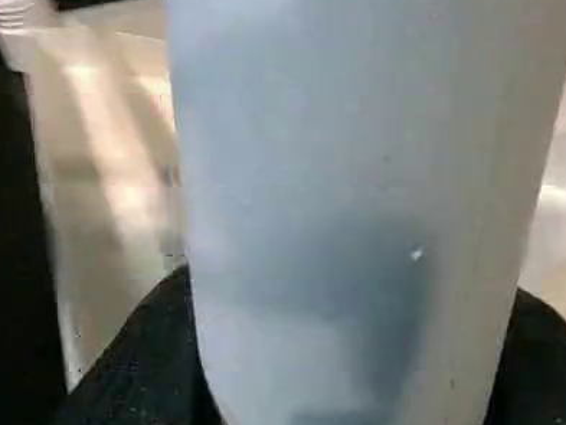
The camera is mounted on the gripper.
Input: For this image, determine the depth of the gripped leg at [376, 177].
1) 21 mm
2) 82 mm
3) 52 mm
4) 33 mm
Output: 3
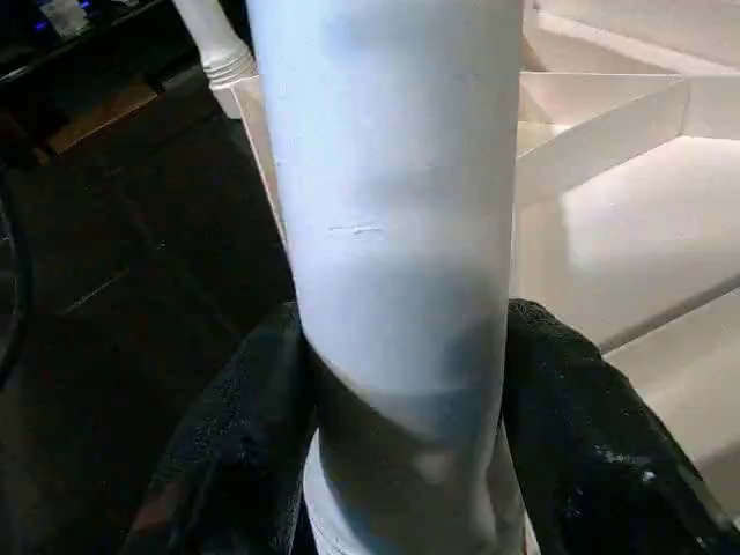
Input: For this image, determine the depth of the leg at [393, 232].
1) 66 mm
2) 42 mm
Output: 1
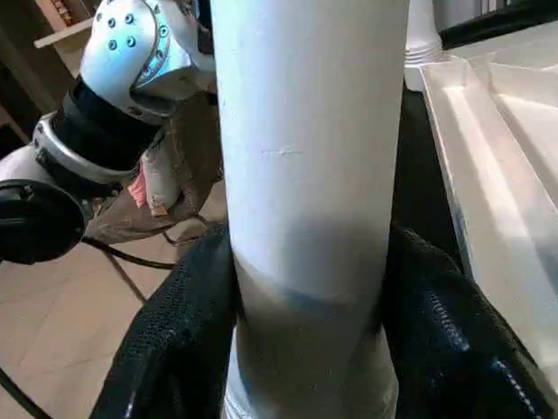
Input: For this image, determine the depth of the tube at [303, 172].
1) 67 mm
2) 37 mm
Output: 1
